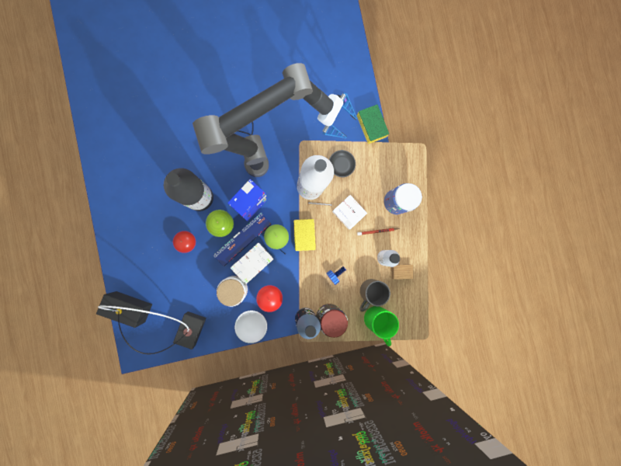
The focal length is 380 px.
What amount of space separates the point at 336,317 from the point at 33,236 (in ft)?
5.35

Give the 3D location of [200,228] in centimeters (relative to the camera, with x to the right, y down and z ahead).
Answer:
(-34.9, -1.4, 121.0)

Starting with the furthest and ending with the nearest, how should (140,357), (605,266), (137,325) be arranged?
(605,266), (140,357), (137,325)

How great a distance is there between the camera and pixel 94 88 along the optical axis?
120.2 cm

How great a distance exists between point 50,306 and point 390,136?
1.92m

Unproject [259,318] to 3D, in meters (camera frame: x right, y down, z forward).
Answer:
(-0.161, 0.272, 1.205)

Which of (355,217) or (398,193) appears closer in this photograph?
(398,193)

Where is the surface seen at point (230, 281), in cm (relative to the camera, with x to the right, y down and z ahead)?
(-23.3, 14.2, 111.3)

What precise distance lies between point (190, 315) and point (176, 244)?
22.0 cm

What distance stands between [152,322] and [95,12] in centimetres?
100.0

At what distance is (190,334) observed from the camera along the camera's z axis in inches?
44.70

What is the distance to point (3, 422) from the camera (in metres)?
1.81

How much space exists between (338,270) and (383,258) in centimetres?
14.7

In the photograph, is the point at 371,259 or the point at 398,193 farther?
the point at 371,259

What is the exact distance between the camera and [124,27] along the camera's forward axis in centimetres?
121.9

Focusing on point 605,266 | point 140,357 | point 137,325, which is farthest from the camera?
point 605,266

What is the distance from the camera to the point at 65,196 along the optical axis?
1.88 m

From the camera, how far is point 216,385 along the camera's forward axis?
185.5 centimetres

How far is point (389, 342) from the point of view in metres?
1.15

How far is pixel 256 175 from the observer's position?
3.959ft

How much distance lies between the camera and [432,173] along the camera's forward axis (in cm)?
205.0

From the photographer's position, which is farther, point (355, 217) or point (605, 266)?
point (605, 266)

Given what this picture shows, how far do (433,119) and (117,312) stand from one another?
1774 mm
